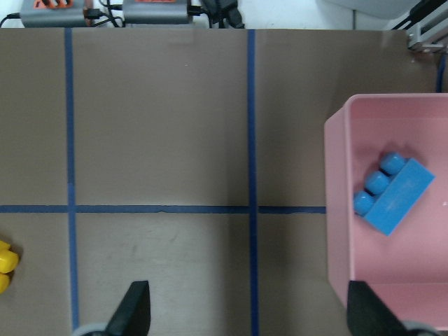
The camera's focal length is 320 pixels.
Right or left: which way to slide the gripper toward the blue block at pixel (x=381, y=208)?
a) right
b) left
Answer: a) right
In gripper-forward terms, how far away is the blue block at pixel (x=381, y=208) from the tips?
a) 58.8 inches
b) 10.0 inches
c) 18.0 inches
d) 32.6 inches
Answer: b) 10.0 inches
